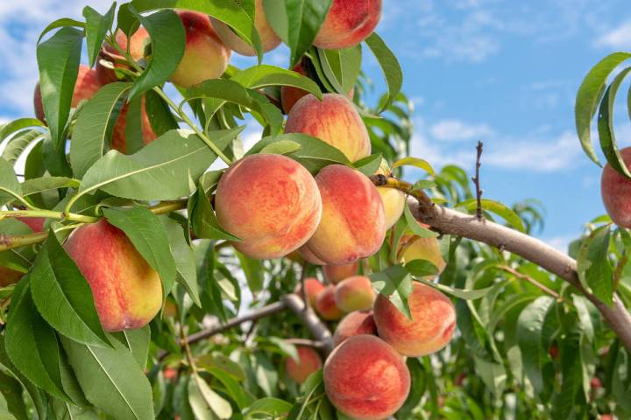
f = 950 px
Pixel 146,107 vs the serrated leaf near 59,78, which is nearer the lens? The serrated leaf near 59,78.
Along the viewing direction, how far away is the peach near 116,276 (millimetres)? Roughly 616 mm.
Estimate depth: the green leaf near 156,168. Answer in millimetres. Roughly 636 mm.
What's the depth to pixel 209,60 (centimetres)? Roughly 76.7 cm.
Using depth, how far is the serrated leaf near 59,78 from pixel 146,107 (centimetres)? Roughly 13.7 cm.
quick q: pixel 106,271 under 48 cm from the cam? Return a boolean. False
